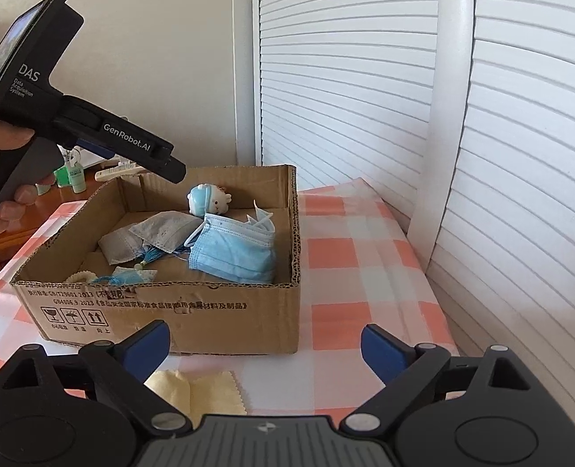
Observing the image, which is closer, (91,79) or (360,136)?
(360,136)

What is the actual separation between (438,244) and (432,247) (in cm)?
1.0

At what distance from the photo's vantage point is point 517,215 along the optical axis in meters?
0.27

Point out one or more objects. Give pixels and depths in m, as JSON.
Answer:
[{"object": "yellow cloth", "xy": [198, 391], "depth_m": 0.226}, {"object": "tablecloth", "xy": [357, 283], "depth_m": 0.336}, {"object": "cardboard box", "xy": [189, 314], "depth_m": 0.226}]

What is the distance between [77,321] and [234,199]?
0.27 m

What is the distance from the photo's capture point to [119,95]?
2.752ft

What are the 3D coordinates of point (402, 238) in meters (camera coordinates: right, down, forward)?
(0.151, 0.006, 0.414)

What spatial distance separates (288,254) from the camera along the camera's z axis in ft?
1.16

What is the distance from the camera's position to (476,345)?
338mm

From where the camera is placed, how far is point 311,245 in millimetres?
395

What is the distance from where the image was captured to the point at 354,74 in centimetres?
52.2

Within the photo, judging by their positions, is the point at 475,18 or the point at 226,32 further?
the point at 226,32

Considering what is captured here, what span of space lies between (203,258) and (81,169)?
0.56 meters

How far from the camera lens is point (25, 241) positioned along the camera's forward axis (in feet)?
1.74

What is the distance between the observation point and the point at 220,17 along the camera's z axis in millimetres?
843

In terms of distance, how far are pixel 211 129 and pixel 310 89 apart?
1.498ft

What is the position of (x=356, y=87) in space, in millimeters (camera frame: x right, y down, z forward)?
(122, -255, 530)

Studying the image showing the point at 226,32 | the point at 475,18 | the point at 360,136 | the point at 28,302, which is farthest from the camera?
the point at 226,32
